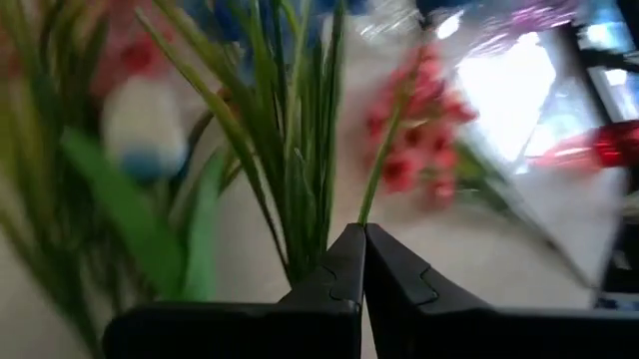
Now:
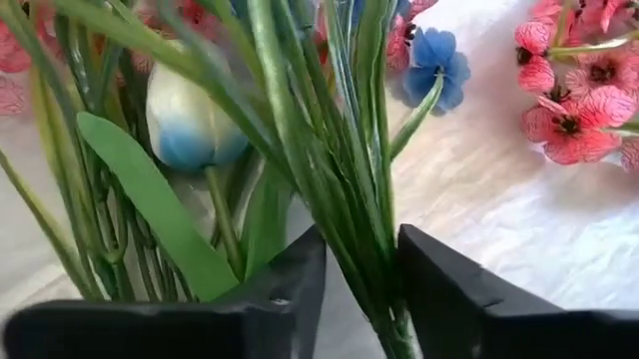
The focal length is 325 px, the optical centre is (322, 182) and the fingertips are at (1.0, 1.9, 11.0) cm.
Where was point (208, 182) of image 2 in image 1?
[153, 193]
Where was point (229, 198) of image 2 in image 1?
[169, 204]
